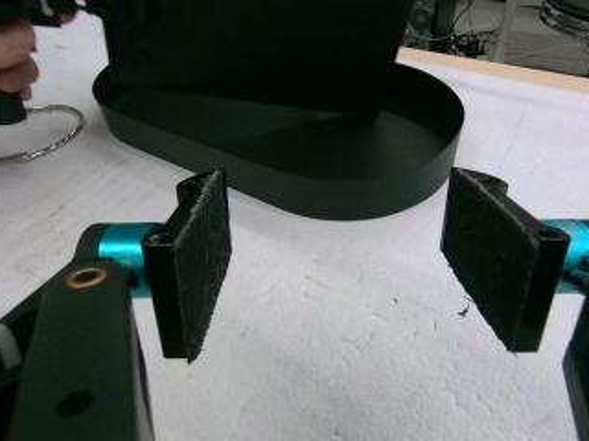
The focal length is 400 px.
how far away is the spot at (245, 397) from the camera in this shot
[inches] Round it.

6 inches

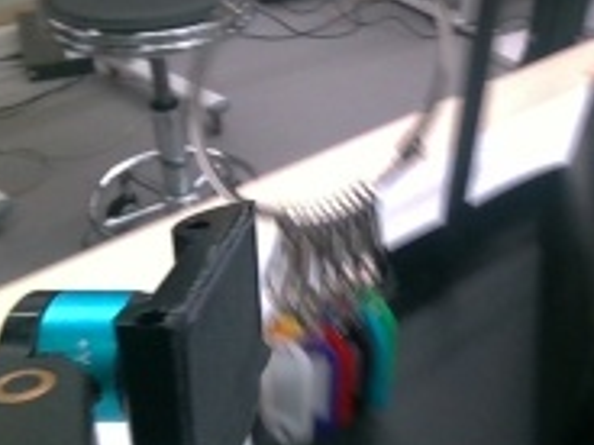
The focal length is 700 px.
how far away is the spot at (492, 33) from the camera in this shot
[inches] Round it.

11 inches

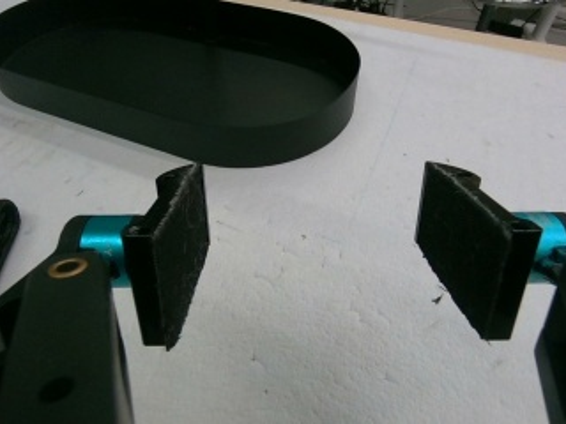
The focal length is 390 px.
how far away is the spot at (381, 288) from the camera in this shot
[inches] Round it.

7 inches

